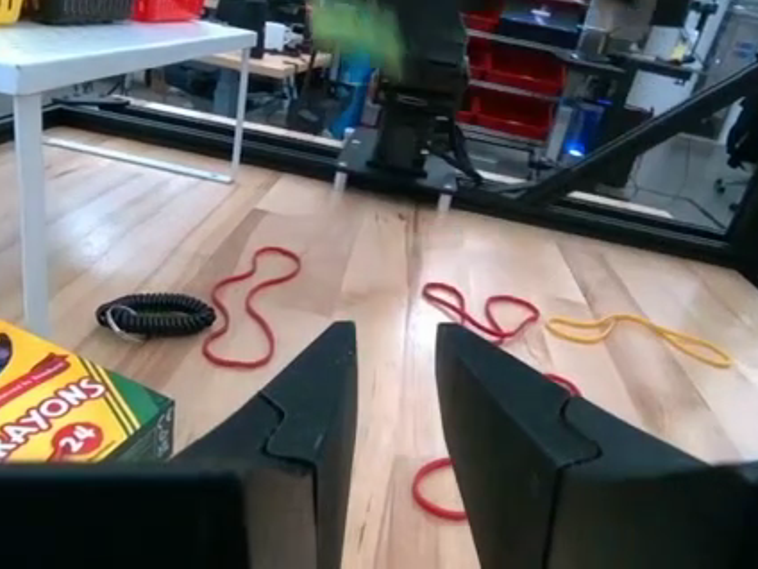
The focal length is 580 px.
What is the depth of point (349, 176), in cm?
59.0
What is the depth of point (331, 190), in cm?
57.7
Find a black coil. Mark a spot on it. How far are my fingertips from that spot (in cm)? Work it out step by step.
Where the fingertips would meet: pixel (400, 353), depth ≈ 11.0 cm
Black coil: pixel (158, 314), depth ≈ 31.1 cm
Forward = object depth - fingertip depth = 31.1 - 11.0 = 20.1 cm
Right of the fingertips ≈ -11.1 cm
Down from the fingertips ≈ 1.4 cm
Distance = sqrt(forward^2 + right^2 + down^2) = sqrt(20.1^2 + (-11.1)^2 + 1.4^2) = 23.0 cm
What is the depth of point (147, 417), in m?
0.211
